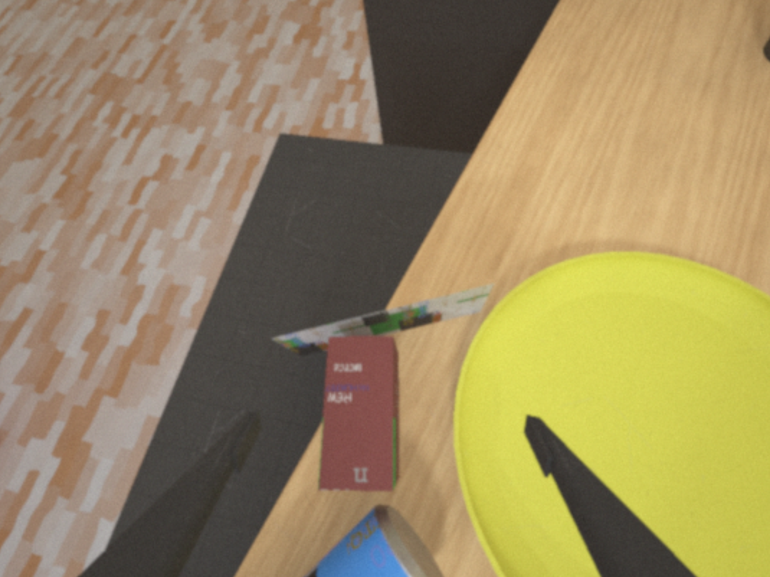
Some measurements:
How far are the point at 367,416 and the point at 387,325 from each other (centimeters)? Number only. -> 6.2
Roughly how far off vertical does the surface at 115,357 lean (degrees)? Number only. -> 90
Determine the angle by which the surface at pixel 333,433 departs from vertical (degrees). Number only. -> 90
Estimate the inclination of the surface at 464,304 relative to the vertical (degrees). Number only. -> 0
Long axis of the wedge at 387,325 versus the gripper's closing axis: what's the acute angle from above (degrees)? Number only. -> 14
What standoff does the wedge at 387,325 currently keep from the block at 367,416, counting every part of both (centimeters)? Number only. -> 0.6
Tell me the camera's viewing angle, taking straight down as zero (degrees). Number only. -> 22
